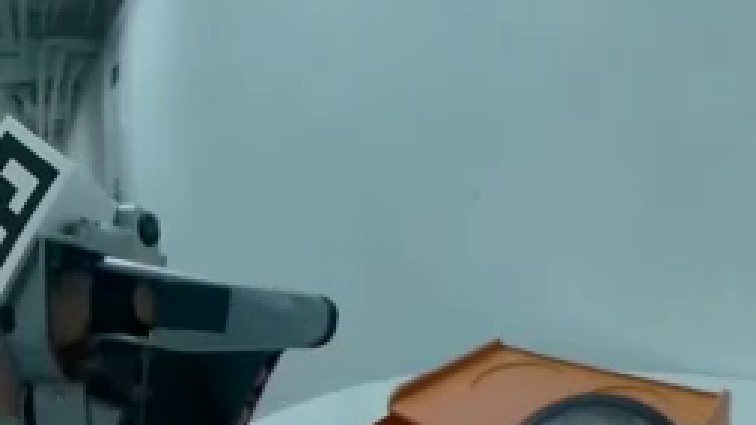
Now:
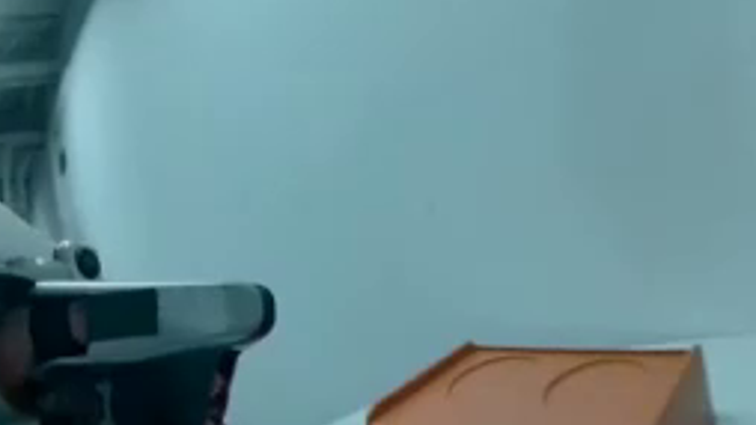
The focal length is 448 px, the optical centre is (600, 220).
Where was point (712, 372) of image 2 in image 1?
[733, 417]
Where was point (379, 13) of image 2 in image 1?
[461, 7]
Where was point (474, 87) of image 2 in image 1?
[544, 96]
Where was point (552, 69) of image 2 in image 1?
[624, 93]
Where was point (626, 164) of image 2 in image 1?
[681, 199]
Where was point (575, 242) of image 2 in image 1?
[618, 265]
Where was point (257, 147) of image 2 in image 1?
[318, 113]
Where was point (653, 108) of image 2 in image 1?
[718, 148]
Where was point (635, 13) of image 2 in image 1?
[715, 51]
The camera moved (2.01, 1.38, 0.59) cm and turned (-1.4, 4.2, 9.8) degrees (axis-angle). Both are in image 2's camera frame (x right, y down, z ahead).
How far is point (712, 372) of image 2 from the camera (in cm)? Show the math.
Match in image 1: (733, 417)
Lens distortion: too large to triangulate
Depth ≈ 43.7 cm
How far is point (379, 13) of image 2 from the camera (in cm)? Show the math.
Match in image 1: (461, 7)
Lens distortion: too large to triangulate
Depth ≈ 59.1 cm
